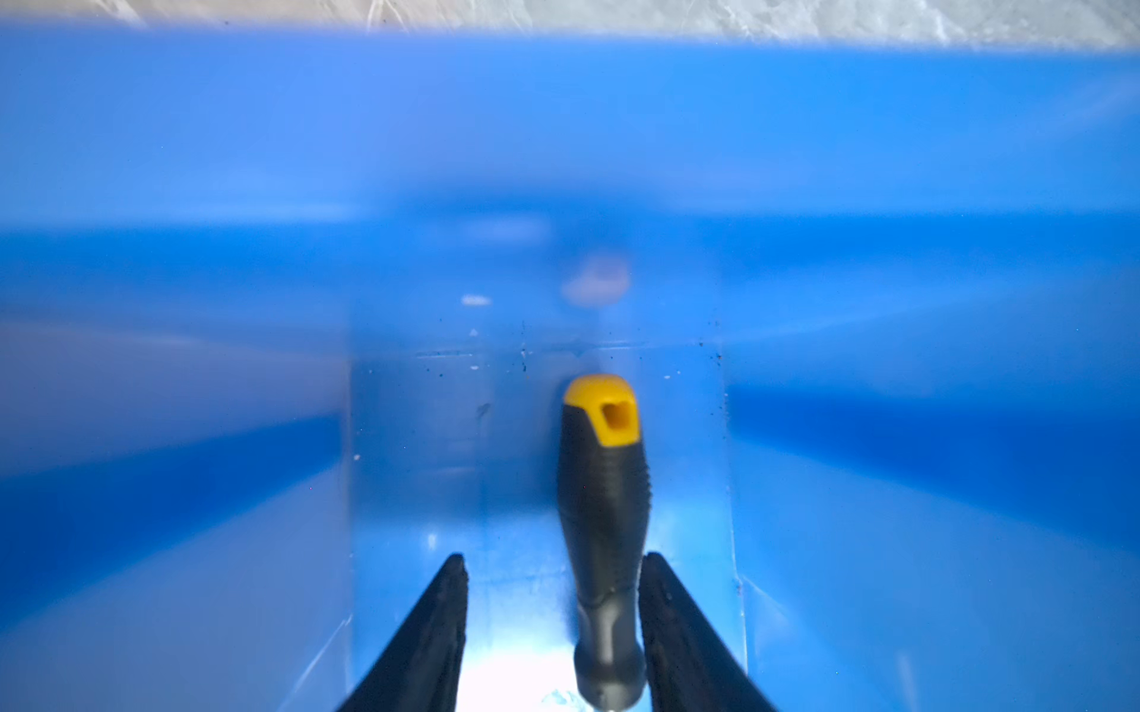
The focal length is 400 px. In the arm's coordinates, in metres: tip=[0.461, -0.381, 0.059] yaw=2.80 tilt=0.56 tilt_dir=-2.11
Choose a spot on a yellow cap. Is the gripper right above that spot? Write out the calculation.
Yellow cap: at (599, 394)
Going straight down, the gripper lands at: (541, 525)
Gap right in the picture ≈ 0.014 m
Gap up in the picture ≈ 0.040 m
Picture right, in the arm's axes = (cos(yaw), sin(yaw)) = (cos(2.80), sin(2.80)) = (-0.942, 0.335)
Picture up, in the arm's axes = (-sin(yaw), cos(yaw)) = (-0.335, -0.942)
Move = gap right · picture right + gap up · picture up = 0.014 · (-0.942, 0.335) + 0.040 · (-0.335, -0.942) = (-0.027, -0.033) m
New position = tip + move = (0.461, -0.381) + (-0.027, -0.033) = (0.434, -0.414) m
Distance to move = √((-0.027)² + (-0.033)²) = 0.043 m
Lined up (within 0.02 m)? 0.043 ≥ 0.02, so no
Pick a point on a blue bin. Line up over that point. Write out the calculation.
Blue bin: at (888, 517)
Going straight down, the gripper lands at: (541, 525)
Gap right in the picture ≈ 0.066 m
Gap up in the picture ≈ 0.017 m
Picture right, in the arm's axes = (cos(yaw), sin(yaw)) = (cos(2.80), sin(2.80)) = (-0.942, 0.335)
Picture up, in the arm's axes = (-sin(yaw), cos(yaw)) = (-0.335, -0.942)
Move = gap right · picture right + gap up · picture up = 0.066 · (-0.942, 0.335) + 0.017 · (-0.335, -0.942) = (-0.068, 0.006) m
New position = tip + move = (0.461, -0.381) + (-0.068, 0.006) = (0.393, -0.375) m
Distance to move = √((-0.068)² + 0.006²) = 0.068 m
Lined up already (within 0.02 m)? 0.068 ≥ 0.02, so no
